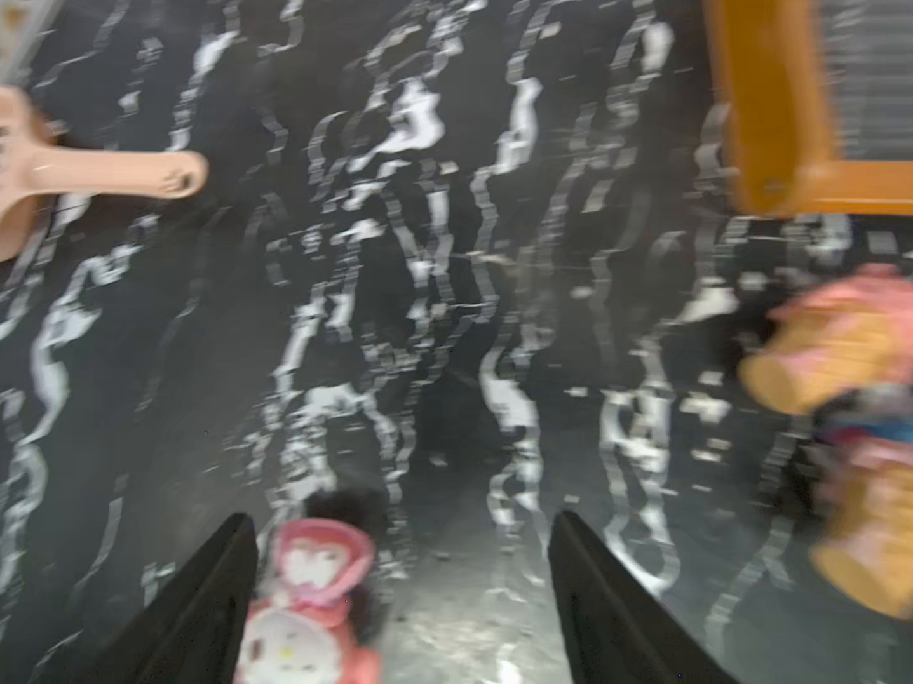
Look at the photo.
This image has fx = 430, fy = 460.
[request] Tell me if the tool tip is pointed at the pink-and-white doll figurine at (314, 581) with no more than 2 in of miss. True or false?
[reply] False.
